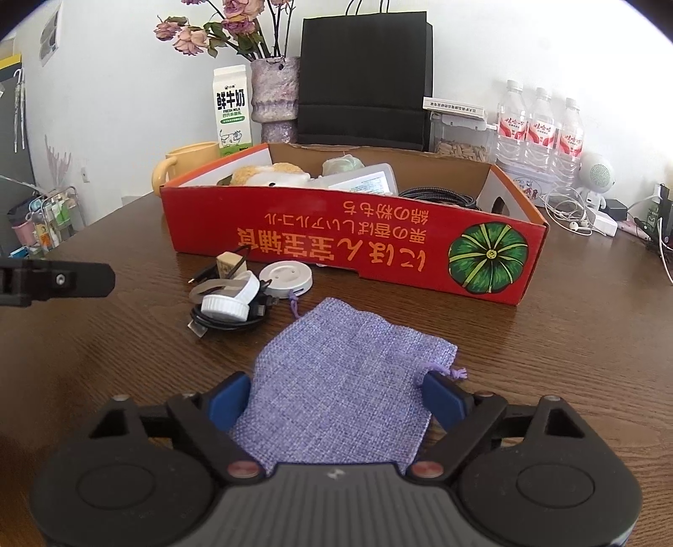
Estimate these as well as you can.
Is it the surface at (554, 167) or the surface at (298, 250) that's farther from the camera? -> the surface at (554, 167)
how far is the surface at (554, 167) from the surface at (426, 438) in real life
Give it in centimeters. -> 59.6 centimeters
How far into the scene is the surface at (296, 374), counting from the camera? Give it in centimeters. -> 14.7 centimeters
